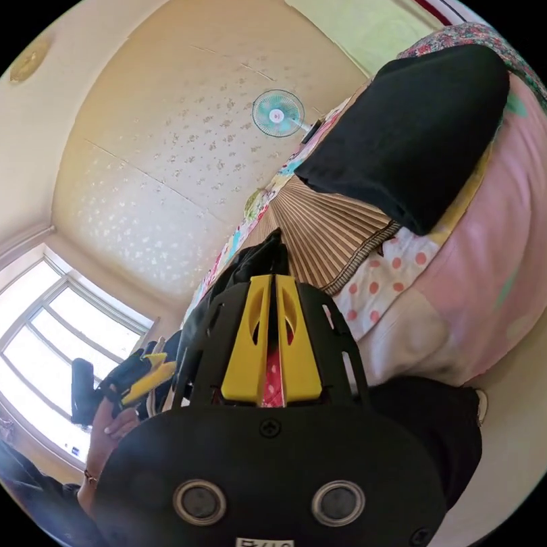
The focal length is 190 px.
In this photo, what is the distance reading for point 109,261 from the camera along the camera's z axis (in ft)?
6.399

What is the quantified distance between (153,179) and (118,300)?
5.233 feet

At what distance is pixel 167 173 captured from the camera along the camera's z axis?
1598 mm

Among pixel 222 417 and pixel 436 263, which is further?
pixel 436 263

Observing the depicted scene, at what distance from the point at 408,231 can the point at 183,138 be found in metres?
2.102

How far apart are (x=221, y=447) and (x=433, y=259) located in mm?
180

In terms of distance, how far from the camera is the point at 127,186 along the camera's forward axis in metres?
1.564

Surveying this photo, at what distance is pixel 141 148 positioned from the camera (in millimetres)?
1421

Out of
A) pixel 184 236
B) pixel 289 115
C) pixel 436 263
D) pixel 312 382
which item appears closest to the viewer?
pixel 312 382

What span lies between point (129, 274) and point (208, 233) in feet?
4.223

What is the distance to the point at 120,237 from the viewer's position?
71.68 inches

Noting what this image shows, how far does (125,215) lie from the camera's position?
67.15 inches

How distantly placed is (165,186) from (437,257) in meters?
2.162

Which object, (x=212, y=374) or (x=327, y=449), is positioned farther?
(x=212, y=374)

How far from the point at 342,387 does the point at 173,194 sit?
213.6 centimetres

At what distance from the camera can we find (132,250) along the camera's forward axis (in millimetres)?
1932

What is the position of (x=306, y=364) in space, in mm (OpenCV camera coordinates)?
(13, 35, 67)

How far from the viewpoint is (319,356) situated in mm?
69

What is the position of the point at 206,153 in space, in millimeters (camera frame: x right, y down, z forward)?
(-646, -1173, 1582)

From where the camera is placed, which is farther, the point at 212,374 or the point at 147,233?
the point at 147,233

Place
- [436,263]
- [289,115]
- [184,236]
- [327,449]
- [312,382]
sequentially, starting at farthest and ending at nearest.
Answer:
[184,236], [289,115], [436,263], [312,382], [327,449]

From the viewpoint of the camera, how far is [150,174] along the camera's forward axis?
1.567 meters

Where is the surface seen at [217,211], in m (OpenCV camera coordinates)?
(-0.581, -0.650, 1.863)
